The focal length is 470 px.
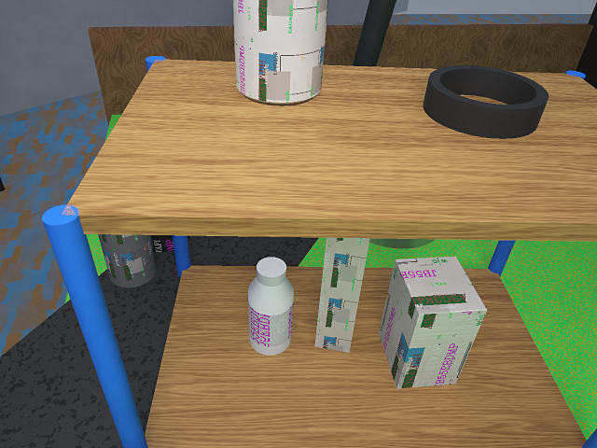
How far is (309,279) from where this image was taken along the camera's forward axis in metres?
0.621

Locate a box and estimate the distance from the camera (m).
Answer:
[429, 321], 0.434 m

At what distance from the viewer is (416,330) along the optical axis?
44.0 cm

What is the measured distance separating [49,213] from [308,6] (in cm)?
22.6

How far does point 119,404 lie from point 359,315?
30.2 centimetres

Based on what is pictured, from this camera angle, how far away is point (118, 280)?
0.598 m

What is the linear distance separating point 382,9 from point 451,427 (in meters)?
0.625

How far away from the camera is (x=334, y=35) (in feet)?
3.286

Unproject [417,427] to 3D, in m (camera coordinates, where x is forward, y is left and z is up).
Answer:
(0.464, -0.117, -0.200)

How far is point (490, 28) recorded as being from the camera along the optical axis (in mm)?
1061

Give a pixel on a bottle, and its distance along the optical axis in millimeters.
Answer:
(270, 307), 477 millimeters

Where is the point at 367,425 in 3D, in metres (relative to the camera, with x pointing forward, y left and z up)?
(0.464, -0.067, -0.197)

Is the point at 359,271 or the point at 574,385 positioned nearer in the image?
the point at 359,271

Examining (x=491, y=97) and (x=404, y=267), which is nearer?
(x=491, y=97)

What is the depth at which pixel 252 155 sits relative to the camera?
0.323m

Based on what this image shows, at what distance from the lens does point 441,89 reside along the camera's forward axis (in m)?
0.372

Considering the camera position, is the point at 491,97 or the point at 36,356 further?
the point at 36,356

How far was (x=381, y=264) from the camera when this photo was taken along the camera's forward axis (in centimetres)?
67.3

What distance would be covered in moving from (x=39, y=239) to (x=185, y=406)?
1.639 meters
